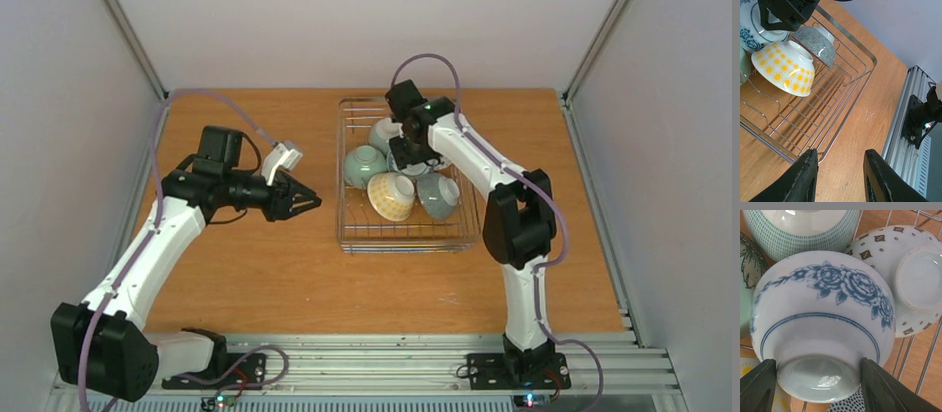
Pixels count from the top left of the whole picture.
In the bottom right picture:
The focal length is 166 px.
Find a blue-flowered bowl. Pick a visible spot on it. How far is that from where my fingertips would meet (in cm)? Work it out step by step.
Where the fingertips would meet: at (818, 368), depth ≈ 9.5 cm
Blue-flowered bowl: at (822, 306), depth ≈ 8.9 cm
Forward = object depth − fingertip depth = 8.9 − 9.5 = -0.6 cm
Right of the fingertips ≈ 0.2 cm
Down from the fingertips ≈ -3.6 cm
Distance = √(forward² + right² + down²) = √((-0.6)² + 0.2² + (-3.6)²) = 3.7 cm
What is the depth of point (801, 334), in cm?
8.8
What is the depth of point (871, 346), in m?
0.095
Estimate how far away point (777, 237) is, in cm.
12.5
